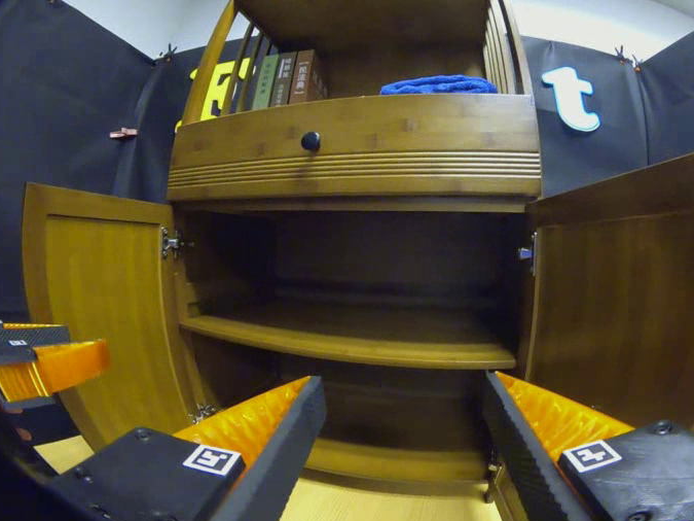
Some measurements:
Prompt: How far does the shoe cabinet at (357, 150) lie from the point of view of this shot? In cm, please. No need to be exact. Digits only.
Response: 39

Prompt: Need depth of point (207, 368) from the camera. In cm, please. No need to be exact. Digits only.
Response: 57

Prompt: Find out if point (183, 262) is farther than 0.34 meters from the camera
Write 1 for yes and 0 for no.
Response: 1

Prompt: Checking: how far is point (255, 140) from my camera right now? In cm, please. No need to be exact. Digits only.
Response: 43

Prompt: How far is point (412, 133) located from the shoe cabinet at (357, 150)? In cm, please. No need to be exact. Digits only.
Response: 7

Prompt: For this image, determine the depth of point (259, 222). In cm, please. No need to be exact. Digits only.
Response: 74

